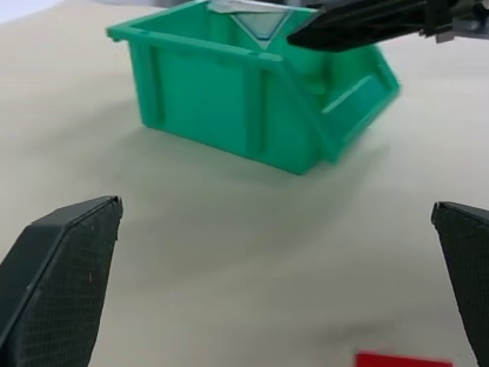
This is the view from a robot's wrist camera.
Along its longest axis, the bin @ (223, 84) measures 0.211 m.
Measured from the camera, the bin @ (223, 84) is 0.314 m away.
